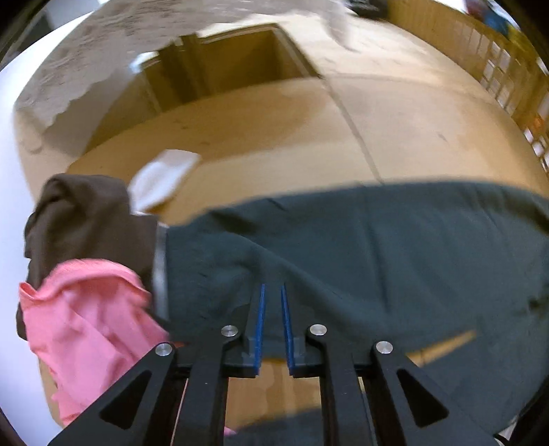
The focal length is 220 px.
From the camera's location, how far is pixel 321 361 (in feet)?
0.199

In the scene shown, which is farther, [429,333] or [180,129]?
[180,129]

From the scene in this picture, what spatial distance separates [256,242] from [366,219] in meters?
0.108

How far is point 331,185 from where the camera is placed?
0.772 ft

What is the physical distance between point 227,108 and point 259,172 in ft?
0.557

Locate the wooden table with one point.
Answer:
(275, 141)

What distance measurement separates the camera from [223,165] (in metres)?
0.266

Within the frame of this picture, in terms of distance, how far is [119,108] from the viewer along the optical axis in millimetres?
608

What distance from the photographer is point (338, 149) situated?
0.260 m

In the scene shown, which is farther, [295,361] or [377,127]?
[377,127]

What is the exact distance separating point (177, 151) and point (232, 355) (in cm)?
30.0

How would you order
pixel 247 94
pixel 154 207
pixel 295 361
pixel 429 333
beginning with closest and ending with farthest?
1. pixel 295 361
2. pixel 429 333
3. pixel 154 207
4. pixel 247 94

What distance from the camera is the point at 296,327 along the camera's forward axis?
77 mm

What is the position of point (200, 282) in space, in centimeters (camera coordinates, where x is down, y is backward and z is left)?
(5.4, -18.1, 6.7)

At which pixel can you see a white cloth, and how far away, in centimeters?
[163, 173], 25.9 centimeters

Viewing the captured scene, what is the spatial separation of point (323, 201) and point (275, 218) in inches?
2.00

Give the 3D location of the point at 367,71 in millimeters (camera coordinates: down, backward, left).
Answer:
(-354, -372, -217)

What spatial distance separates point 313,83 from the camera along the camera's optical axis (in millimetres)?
351

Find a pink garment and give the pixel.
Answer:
[87,316]

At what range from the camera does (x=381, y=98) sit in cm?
32.4
